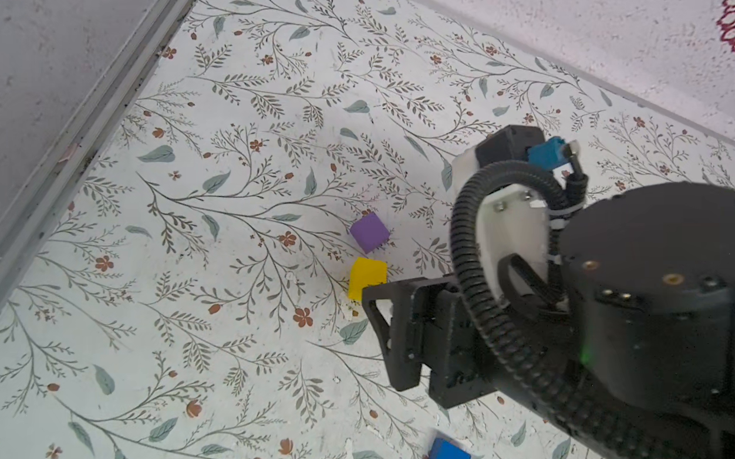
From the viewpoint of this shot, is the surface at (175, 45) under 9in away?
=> No
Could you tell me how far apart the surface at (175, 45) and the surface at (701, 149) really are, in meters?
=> 0.731m
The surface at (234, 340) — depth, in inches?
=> 13.2in
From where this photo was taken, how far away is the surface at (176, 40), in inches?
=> 18.0in
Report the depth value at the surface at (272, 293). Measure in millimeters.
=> 363mm
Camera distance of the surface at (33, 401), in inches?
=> 11.0in
